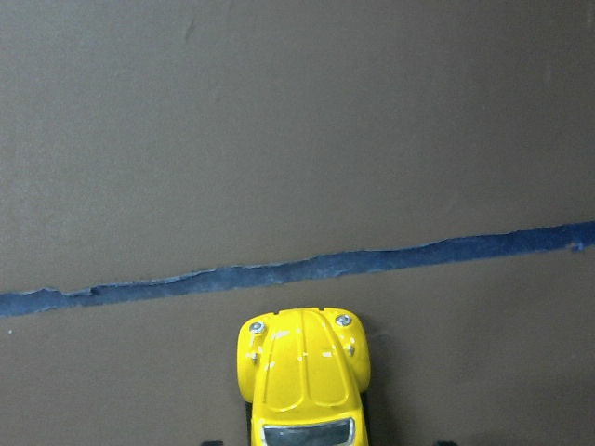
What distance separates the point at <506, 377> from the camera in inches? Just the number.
7

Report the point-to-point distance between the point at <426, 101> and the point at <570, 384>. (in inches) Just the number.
5

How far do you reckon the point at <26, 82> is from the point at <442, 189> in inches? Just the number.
7

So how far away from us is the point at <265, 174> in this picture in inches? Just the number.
7

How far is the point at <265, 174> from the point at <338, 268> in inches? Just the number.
2

